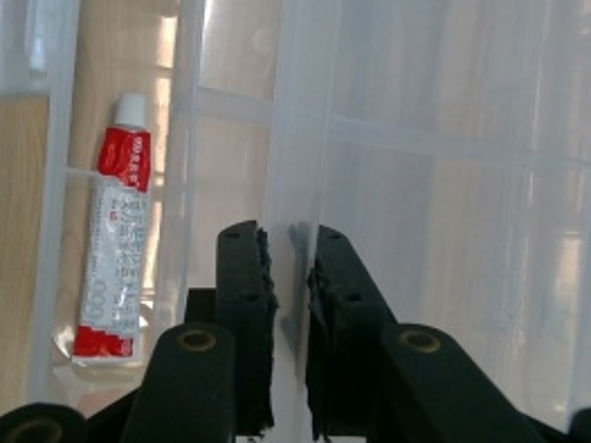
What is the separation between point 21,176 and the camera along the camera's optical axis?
0.725 ft

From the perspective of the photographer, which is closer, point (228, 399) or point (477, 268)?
point (228, 399)

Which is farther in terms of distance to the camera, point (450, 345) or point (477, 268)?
point (477, 268)

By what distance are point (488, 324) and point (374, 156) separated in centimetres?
12.4

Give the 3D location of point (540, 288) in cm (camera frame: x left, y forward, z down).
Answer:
(-14.3, 30.7, 4.0)

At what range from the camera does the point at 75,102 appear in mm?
231

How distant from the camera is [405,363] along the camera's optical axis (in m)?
0.067

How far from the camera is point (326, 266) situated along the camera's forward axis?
0.090 metres

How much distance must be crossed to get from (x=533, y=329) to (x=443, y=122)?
0.137 metres

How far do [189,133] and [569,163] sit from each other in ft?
0.717

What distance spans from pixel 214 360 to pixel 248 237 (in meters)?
0.044

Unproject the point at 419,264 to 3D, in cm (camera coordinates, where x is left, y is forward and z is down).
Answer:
(-6.6, 27.7, 2.3)

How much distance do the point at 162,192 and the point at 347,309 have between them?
186 mm

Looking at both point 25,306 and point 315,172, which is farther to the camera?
point 25,306

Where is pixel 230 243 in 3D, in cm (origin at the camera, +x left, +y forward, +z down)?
(1.4, 10.2, 0.5)

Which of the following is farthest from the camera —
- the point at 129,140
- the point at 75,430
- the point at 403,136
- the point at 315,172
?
the point at 403,136

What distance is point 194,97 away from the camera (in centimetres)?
24.3

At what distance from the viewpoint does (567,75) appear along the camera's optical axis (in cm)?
29.5

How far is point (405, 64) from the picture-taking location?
263 millimetres

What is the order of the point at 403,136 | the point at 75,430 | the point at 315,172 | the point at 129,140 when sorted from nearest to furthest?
the point at 75,430 < the point at 315,172 < the point at 129,140 < the point at 403,136

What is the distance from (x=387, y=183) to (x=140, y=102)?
132 millimetres

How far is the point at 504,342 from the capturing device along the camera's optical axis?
0.303 m

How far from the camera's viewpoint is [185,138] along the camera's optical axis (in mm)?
244
